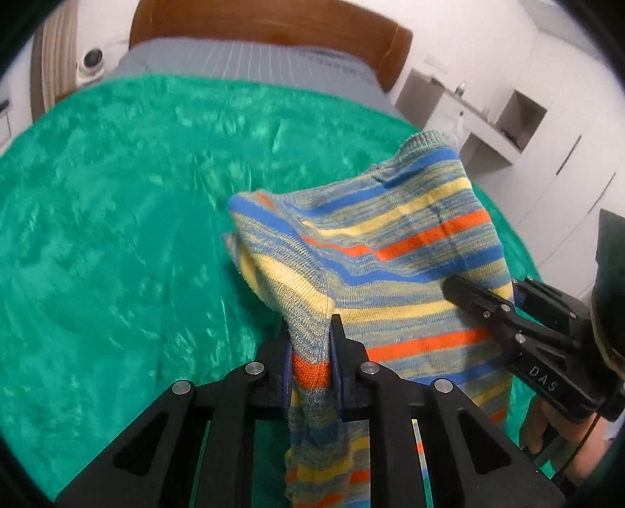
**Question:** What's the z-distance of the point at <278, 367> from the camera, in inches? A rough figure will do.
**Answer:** around 3 inches

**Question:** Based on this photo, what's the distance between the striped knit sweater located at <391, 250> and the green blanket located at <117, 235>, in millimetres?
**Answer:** around 236 millimetres

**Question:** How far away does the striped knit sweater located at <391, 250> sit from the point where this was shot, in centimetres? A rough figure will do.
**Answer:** around 17 centimetres

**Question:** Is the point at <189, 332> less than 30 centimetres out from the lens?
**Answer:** yes

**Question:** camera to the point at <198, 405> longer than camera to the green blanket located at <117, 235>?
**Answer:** no

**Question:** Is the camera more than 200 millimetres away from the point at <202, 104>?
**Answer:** yes

